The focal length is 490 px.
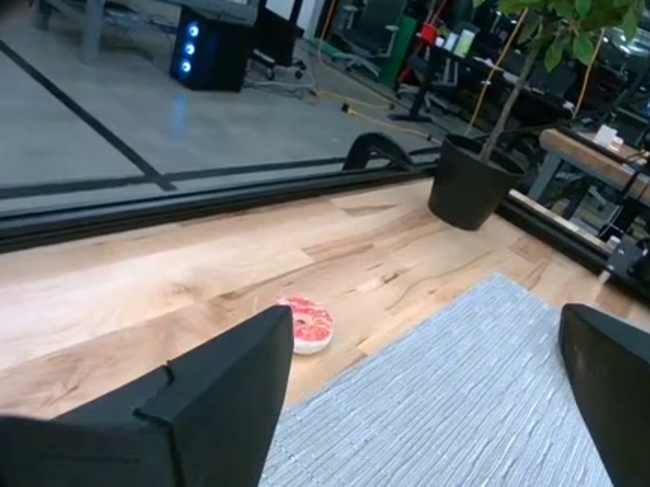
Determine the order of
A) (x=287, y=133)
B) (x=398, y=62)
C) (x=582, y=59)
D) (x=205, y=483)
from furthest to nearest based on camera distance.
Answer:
(x=398, y=62), (x=287, y=133), (x=582, y=59), (x=205, y=483)

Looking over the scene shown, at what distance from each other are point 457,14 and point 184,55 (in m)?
2.159

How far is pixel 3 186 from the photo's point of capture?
1.992 meters

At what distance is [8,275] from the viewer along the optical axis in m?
0.337

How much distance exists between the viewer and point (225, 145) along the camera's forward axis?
2991 mm

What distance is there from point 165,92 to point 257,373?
12.088 ft

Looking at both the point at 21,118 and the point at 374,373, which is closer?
the point at 374,373

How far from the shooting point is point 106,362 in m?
0.298

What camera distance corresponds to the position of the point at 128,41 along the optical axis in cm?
425.0

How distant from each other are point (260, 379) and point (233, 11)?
417.1cm

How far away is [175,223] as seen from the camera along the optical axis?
1.492ft

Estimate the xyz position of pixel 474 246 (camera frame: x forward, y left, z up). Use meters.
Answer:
(0.639, -0.202, -0.004)

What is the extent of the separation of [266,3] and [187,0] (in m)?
0.826

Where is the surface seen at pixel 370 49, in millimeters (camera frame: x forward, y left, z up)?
(4563, -433, 1829)

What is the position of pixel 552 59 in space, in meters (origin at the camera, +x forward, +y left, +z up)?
(0.560, -0.276, 0.224)

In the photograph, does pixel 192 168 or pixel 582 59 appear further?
pixel 192 168

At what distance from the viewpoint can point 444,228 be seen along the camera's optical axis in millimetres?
659

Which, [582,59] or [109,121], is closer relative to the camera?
[582,59]

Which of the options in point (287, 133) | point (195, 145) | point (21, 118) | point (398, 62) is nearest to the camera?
point (21, 118)

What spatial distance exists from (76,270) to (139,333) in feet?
0.243

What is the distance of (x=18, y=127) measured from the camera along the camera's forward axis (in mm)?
2430

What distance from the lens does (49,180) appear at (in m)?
2.119

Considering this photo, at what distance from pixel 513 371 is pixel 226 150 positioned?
2.698 metres
